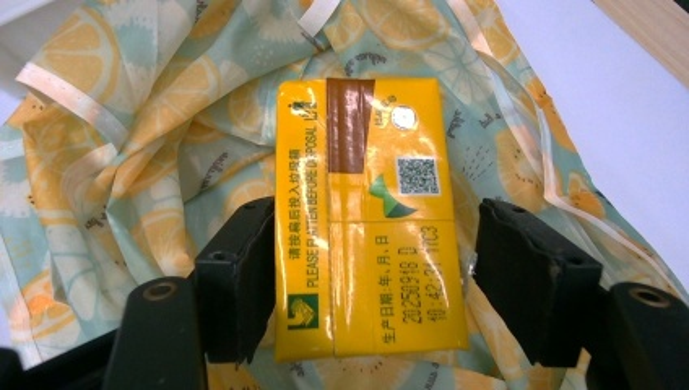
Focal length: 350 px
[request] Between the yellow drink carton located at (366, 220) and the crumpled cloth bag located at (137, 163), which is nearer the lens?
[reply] the yellow drink carton
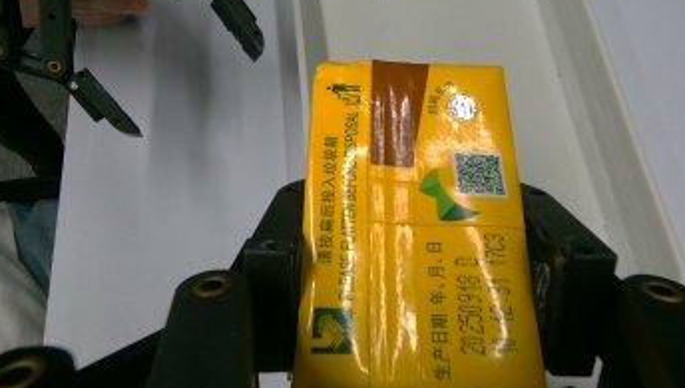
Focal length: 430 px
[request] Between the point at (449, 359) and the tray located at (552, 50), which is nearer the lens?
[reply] the point at (449, 359)
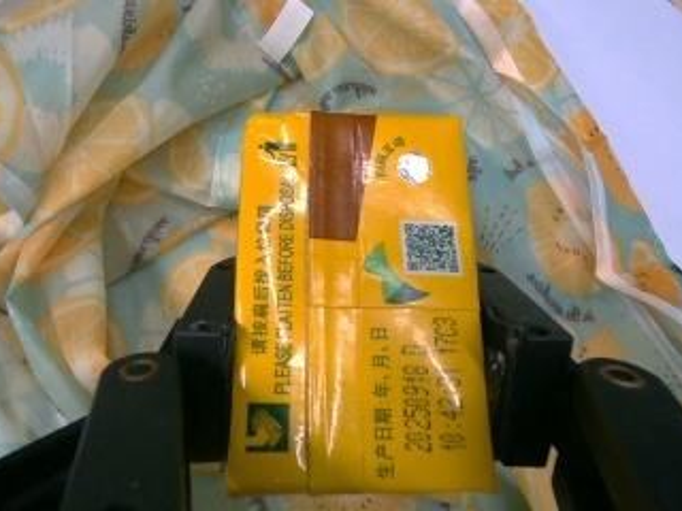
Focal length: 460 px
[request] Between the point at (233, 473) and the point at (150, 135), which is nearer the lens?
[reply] the point at (233, 473)
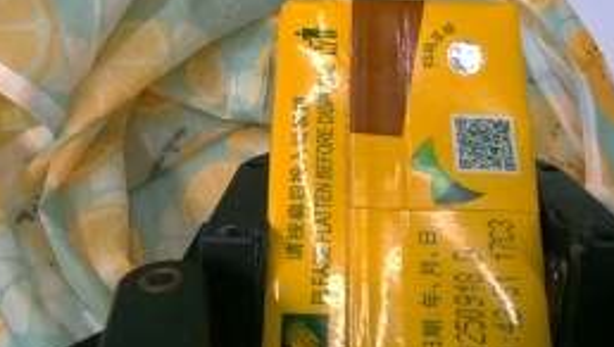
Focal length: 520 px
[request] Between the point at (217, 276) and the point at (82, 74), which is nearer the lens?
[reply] the point at (217, 276)
